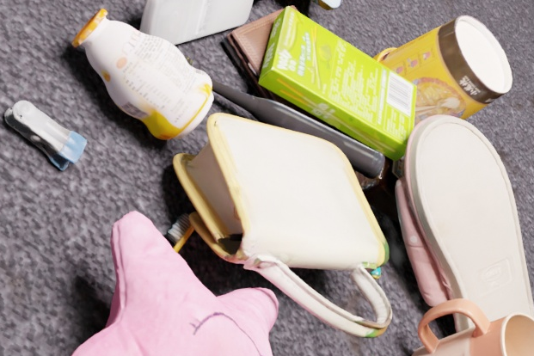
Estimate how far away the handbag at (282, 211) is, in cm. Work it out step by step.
Edge pixels: (173, 167), (389, 303)
Physical size ≈ 19.4 cm
Size in the image = √((389 - 173)² + (303 - 167)²) = 255 px
Focal length ≈ 790 px
Depth = focal length × physical size / size in the image = 790 × 19.4 / 255 = 60.1 cm
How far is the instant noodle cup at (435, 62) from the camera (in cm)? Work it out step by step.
Edge pixels: (415, 122), (509, 63)
Physical size ≈ 11.9 cm
Size in the image = √((509 - 415)² + (122 - 63)²) = 111 px
Depth = focal length × physical size / size in the image = 790 × 11.9 / 111 = 84.7 cm
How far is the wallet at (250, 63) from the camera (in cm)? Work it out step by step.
Edge pixels: (278, 10), (296, 109)
Physical size ≈ 9.5 cm
Size in the image = √((296 - 278)² + (109 - 10)²) = 101 px
Depth = focal length × physical size / size in the image = 790 × 9.5 / 101 = 74.3 cm
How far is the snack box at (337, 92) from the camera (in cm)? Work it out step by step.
Edge pixels: (267, 42), (413, 126)
Physical size ≈ 15.5 cm
Size in the image = √((413 - 267)² + (126 - 42)²) = 168 px
Depth = focal length × physical size / size in the image = 790 × 15.5 / 168 = 72.9 cm
